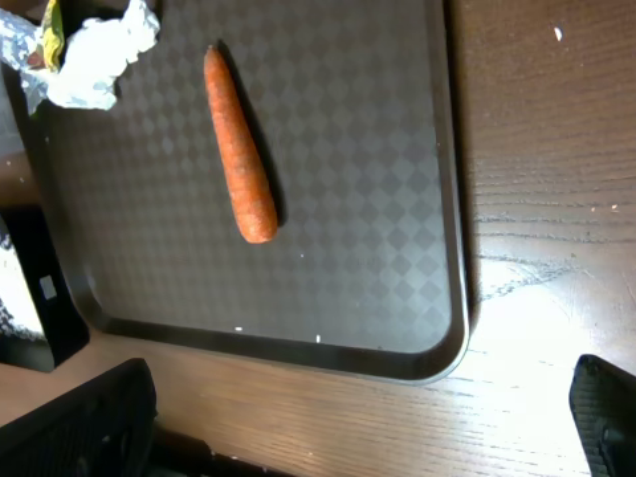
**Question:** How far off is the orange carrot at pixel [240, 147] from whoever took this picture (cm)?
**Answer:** About 29.8 centimetres.

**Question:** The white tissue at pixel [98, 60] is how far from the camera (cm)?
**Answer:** About 33.6 centimetres.

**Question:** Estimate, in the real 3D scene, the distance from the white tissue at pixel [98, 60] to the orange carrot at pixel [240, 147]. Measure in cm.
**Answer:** About 13.9 centimetres.

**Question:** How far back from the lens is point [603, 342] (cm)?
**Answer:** About 22.7 centimetres.

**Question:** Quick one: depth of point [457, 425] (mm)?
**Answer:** About 291 millimetres.

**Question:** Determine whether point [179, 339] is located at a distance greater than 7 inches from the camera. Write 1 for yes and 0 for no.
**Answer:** 1

